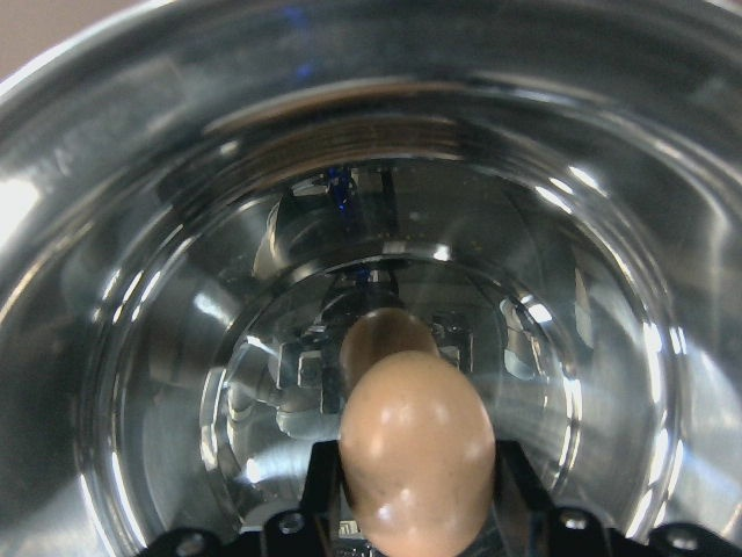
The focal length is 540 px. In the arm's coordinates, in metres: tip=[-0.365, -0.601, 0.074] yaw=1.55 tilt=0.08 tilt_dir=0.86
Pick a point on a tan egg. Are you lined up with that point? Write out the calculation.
Tan egg: at (415, 428)
Going straight down, the gripper lands at: (415, 472)
Offset right in the picture ≈ -0.002 m
Offset up in the picture ≈ 0.023 m
Picture right, in the arm's axes = (cos(yaw), sin(yaw)) = (cos(1.55), sin(1.55)) = (0.021, 1.000)
Picture up, in the arm's axes = (-sin(yaw), cos(yaw)) = (-1.000, 0.021)
Move = offset right × picture right + offset up × picture up = -0.002 × (0.021, 1.000) + 0.023 × (-1.000, 0.021) = (-0.023, -0.002) m
Target = tip + move = (-0.365, -0.601) + (-0.023, -0.002) = (-0.388, -0.603) m
Length of the move = √((-0.023)² + (-0.002)²) = 0.023 m
Lined up (within 0.02 m)? 0.023 ≥ 0.02, so no
